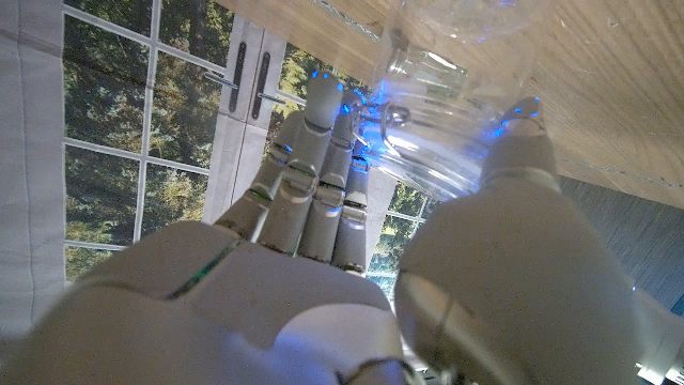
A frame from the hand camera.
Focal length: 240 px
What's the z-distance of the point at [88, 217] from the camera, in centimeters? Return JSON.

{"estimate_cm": 49.2}

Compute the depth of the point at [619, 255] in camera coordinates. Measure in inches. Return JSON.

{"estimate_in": 49.1}

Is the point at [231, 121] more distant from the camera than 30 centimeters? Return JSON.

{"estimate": true}

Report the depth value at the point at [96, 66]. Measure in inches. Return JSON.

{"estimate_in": 16.5}

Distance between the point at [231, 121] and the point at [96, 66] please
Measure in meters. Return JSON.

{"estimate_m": 0.220}

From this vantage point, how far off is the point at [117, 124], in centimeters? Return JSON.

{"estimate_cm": 45.4}

